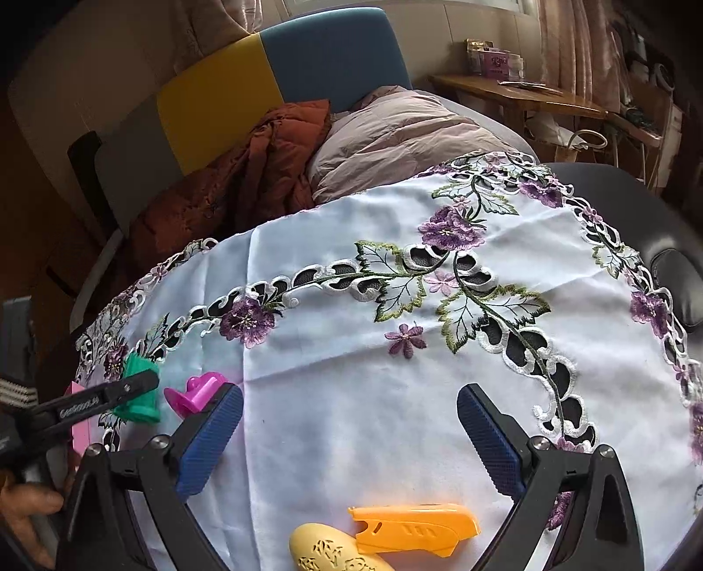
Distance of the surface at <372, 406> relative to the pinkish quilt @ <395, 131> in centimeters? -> 42 centimeters
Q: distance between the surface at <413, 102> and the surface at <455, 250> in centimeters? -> 39 centimeters
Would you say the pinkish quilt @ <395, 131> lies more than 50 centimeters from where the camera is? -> nope
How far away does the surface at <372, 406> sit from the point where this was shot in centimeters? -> 17 centimeters
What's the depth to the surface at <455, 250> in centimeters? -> 23 centimeters
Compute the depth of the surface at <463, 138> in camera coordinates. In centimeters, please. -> 34 centimeters
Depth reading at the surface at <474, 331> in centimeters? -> 18 centimeters
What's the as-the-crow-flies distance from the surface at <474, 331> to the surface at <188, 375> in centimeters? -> 25 centimeters
